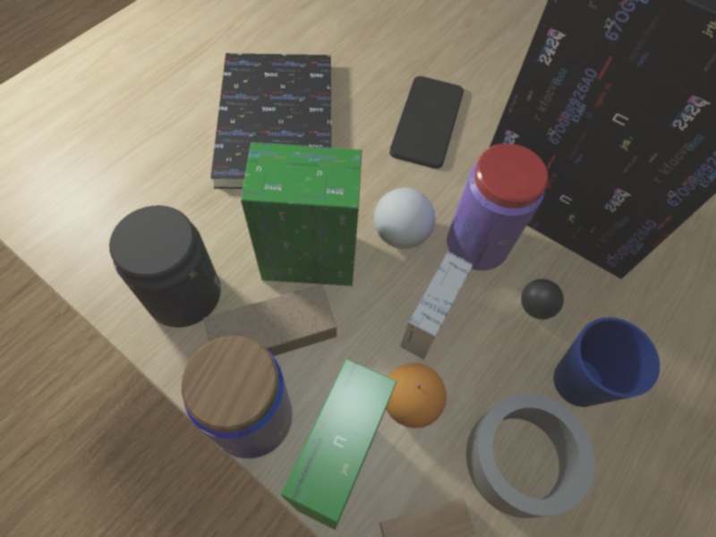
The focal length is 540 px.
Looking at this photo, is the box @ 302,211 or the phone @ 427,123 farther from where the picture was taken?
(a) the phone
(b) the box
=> a
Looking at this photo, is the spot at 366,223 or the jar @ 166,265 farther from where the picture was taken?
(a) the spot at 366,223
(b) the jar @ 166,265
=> a
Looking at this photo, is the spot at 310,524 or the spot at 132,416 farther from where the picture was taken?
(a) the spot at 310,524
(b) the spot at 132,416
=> b
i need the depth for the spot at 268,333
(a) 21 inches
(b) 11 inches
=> a
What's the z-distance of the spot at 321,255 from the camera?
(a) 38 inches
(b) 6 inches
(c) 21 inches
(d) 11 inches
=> c
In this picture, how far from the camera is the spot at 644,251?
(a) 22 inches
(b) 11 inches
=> a
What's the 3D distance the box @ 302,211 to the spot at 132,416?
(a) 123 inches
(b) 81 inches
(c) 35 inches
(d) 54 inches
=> c
